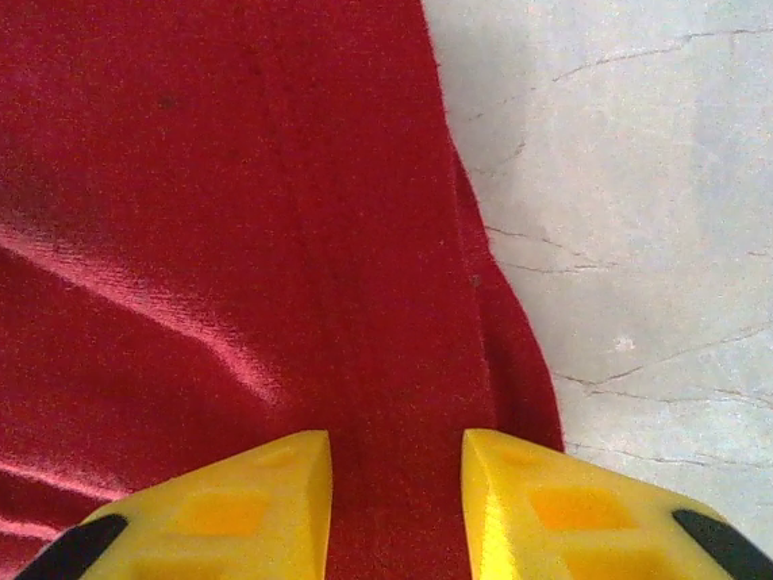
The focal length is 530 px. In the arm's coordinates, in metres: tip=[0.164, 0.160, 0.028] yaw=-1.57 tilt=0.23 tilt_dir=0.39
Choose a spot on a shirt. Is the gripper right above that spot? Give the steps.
Shirt: at (204, 202)
Spot straight below the gripper: (395, 455)
Offset right in the picture ~ -0.031 m
Offset up in the picture ~ 0.045 m
Picture right, in the arm's axes = (cos(yaw), sin(yaw)) = (cos(-1.57), sin(-1.57)) = (0.001, -1.000)
Picture up, in the arm's axes = (-sin(yaw), cos(yaw)) = (1.000, 0.001)
Move = offset right * picture right + offset up * picture up = -0.031 * (0.001, -1.000) + 0.045 * (1.000, 0.001) = (0.045, 0.031) m
Target = tip + move = (0.164, 0.160) + (0.045, 0.031) = (0.209, 0.191) m
Distance to move = sqrt(0.045**2 + 0.031**2) = 0.055 m
Lined up (within 0.02 m)? 0.055 >= 0.02, so no
